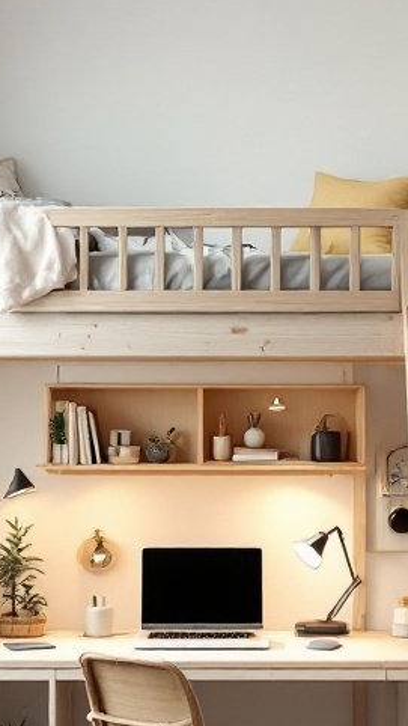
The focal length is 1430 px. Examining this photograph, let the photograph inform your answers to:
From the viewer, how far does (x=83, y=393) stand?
15.6 ft

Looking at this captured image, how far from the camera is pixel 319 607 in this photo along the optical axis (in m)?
4.73

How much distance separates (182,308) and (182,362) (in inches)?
15.3

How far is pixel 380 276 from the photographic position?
4153 millimetres

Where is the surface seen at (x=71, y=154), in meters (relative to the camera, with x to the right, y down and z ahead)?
(-0.45, -0.71, 4.88)

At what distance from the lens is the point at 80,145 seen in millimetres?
4885

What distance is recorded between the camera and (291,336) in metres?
4.08

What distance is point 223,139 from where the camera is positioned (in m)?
4.89

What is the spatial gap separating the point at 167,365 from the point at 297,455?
1.72ft

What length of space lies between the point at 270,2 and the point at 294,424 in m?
1.43

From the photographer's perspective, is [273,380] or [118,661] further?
[273,380]

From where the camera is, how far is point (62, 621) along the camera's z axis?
186 inches

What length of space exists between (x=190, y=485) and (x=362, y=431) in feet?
1.98

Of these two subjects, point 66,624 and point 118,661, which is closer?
point 118,661

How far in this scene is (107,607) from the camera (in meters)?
4.55

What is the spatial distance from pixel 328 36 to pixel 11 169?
1168 mm

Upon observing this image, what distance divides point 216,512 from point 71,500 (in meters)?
0.49

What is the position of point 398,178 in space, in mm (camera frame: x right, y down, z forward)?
(621, -588, 4603)

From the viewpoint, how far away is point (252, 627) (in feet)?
14.9

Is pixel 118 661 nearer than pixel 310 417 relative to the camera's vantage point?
Yes

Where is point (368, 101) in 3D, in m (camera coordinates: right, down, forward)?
(0.56, -0.88, 4.90)
